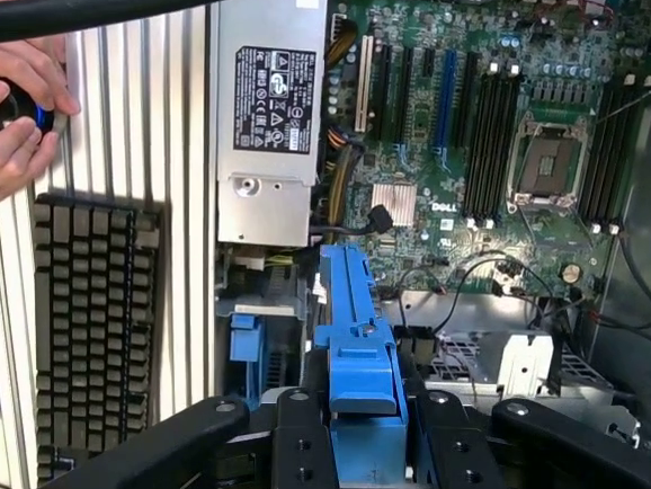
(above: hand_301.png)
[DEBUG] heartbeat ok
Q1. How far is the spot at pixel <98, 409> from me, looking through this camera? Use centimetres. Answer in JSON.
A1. {"result_cm": 49.1}

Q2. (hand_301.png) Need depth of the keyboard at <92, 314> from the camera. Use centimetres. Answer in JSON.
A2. {"result_cm": 46.1}

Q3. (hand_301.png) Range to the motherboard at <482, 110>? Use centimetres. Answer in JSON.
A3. {"result_cm": 43.6}

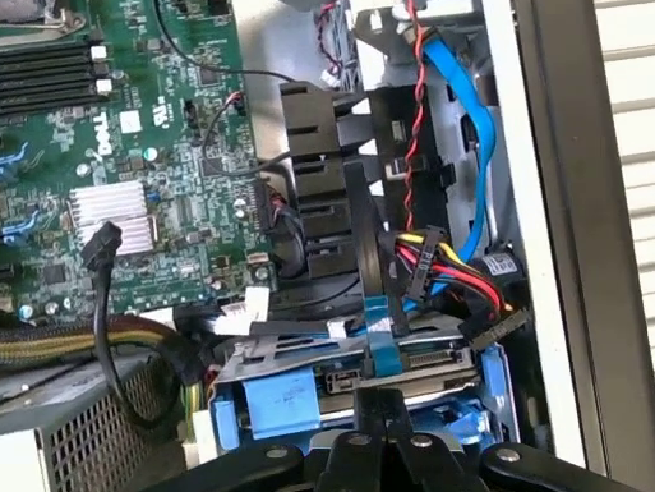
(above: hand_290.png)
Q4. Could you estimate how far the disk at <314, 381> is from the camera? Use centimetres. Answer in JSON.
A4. {"result_cm": 19.3}

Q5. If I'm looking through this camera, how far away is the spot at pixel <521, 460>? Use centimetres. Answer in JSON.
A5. {"result_cm": 10.0}

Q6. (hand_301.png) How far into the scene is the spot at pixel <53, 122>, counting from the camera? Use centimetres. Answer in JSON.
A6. {"result_cm": 42.9}

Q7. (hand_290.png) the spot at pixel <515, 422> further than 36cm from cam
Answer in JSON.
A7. {"result": false}

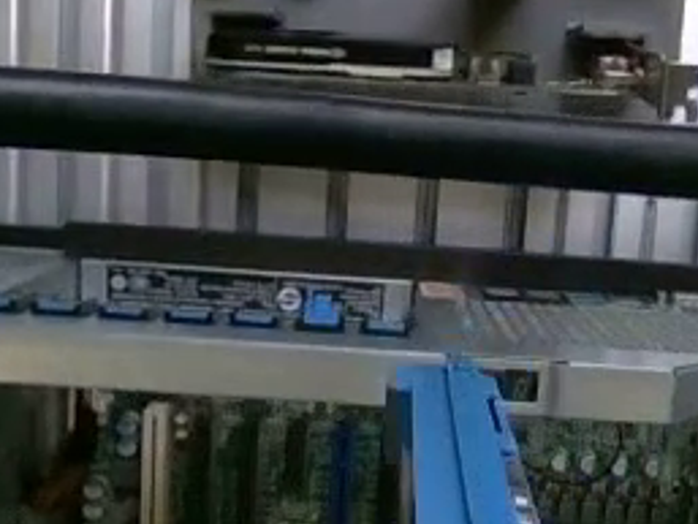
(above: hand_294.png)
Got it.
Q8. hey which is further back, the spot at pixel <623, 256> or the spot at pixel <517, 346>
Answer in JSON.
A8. {"result": "spot at pixel <623, 256>"}

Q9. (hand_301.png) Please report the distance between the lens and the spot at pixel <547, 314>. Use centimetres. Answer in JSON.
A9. {"result_cm": 51.0}

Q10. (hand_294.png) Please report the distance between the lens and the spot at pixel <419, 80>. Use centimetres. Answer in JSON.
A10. {"result_cm": 38.6}

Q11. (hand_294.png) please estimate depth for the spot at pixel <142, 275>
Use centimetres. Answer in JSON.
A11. {"result_cm": 46.4}

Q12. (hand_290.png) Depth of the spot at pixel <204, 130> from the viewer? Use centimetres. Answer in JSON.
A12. {"result_cm": 32.9}

